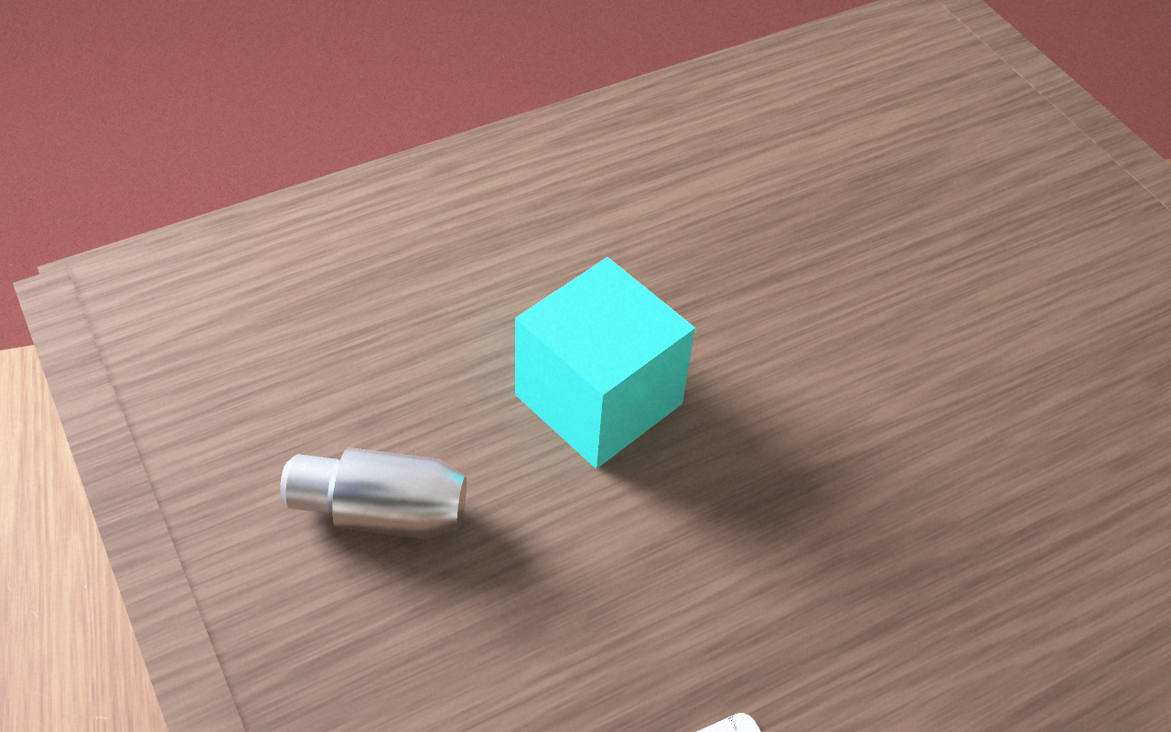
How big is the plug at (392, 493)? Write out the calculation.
Physical size ≈ 4.4 cm
Endpoints: (280, 480), (465, 503)
Size in pixels = √((465 − 280)² + (503 − 480)²) = 186 px
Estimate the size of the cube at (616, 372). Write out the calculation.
Physical size ≈ 4.5 cm
Endpoints: (540, 302), (664, 416)
Size in pixels = √((664 − 540)² + (416 − 302)²) = 168 px
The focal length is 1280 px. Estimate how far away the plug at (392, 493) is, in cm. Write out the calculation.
Distance from the camera = focal length × physical size ÷ size in pixels = 1280 × 4.4 ÷ 186 = 30.3 cm
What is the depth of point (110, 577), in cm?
58.6
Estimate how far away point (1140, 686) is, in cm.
29.5
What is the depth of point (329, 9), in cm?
189.7
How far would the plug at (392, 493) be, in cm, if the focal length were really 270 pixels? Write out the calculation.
Distance from the camera = focal length × physical size ÷ size in pixels = 270 × 4.4 ÷ 186 = 6.4 cm
